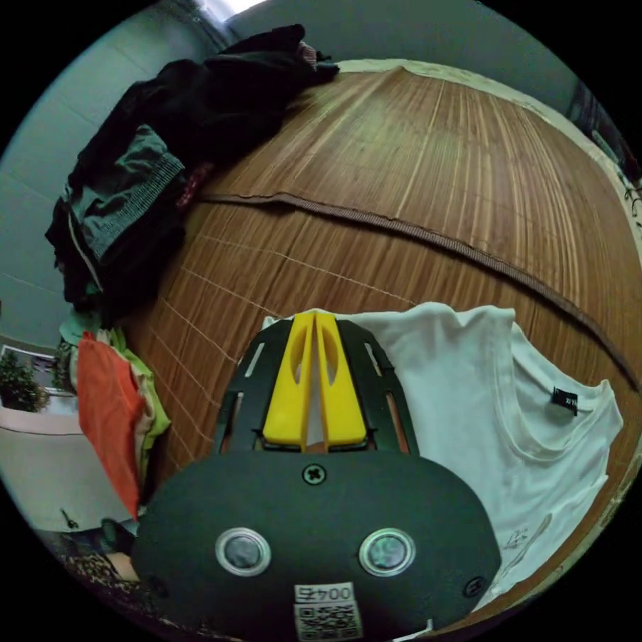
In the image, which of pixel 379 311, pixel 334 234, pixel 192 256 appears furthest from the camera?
pixel 192 256

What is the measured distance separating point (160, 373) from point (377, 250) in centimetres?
36.8

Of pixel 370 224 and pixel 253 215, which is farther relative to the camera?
pixel 253 215

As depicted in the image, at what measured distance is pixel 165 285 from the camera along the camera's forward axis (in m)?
0.291

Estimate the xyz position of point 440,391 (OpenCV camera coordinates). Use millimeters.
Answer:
(101, 59, 143)

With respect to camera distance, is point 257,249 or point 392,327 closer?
point 392,327

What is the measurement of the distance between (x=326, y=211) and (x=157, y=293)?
33.5 cm

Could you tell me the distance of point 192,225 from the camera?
0.295 m

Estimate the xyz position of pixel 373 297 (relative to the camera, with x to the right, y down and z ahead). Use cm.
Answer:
(4.8, -2.2, 17.8)

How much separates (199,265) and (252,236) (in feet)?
0.341

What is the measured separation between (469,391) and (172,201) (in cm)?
49.7

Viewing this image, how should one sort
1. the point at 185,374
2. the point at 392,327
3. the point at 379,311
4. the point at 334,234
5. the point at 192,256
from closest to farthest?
the point at 392,327
the point at 379,311
the point at 334,234
the point at 185,374
the point at 192,256

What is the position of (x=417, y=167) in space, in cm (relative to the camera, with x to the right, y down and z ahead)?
(11.8, -18.7, 18.3)

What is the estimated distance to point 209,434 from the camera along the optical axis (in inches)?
8.29

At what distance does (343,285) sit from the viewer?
18.8cm

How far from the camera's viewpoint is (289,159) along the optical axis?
244 mm

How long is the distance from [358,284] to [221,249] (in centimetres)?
20.2

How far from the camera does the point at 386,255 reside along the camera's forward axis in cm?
18.0

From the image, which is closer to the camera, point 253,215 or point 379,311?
point 379,311

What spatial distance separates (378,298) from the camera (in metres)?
0.176

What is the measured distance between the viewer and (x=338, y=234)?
0.653 feet

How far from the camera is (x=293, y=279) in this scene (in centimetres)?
20.6

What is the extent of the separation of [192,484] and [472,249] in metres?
0.246
